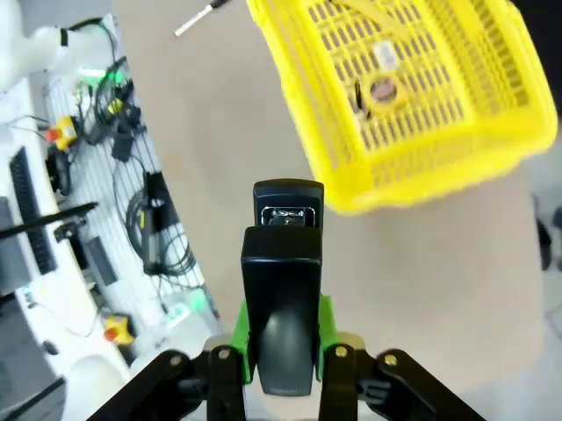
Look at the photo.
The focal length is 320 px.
farther from lens, the small yellow tape measure located at (383, 89) or the point at (48, 79)	The point at (48, 79)
the point at (192, 147) vs the point at (333, 344) closest	The point at (333, 344)
the point at (70, 168) to the point at (479, 335) depth separation	377 mm
distance camera to the stapler located at (283, 290)	108 mm
